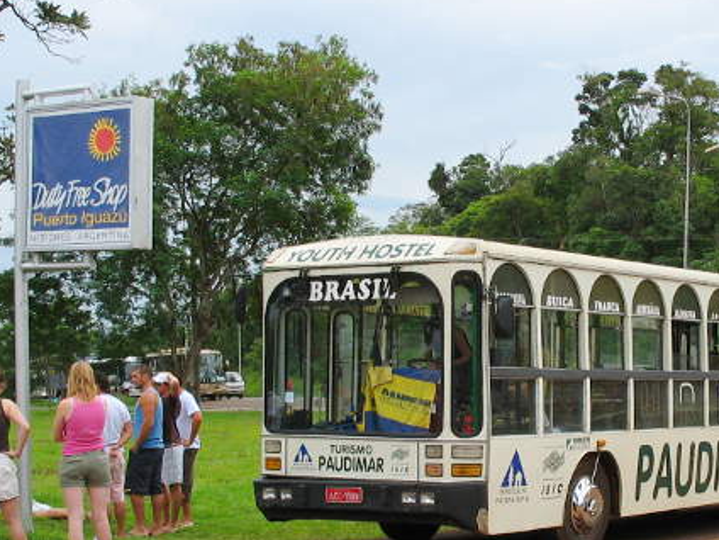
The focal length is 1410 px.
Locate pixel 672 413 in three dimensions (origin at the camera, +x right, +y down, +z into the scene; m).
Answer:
(3.34, 1.54, 14.83)

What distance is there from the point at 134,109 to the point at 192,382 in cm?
3605

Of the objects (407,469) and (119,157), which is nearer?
(407,469)

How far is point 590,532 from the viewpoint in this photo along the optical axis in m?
13.6

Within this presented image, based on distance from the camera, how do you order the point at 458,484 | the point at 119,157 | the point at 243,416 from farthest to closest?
the point at 243,416 → the point at 119,157 → the point at 458,484

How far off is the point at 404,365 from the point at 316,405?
100 centimetres

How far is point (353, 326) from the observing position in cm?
1301

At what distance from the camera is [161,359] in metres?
66.5

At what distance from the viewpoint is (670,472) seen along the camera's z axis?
48.3 ft

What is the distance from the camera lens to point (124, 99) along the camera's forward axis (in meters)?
14.5

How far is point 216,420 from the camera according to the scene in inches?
1848

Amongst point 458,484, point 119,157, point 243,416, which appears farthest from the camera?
point 243,416

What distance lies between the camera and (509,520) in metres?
12.3

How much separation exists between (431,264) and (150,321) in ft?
129

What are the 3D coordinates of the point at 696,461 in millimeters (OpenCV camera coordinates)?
(3686, 2098, 15163)

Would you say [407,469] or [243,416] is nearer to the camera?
[407,469]

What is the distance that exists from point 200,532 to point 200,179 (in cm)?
3533

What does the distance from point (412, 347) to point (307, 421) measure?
130 cm

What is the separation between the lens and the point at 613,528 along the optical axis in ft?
54.0

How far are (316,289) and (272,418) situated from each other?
1.28 m

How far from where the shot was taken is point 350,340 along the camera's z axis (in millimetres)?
13019

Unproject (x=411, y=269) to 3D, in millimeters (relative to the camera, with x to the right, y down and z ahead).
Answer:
(466, -7, 12682)

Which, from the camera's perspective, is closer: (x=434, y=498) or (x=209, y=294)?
(x=434, y=498)
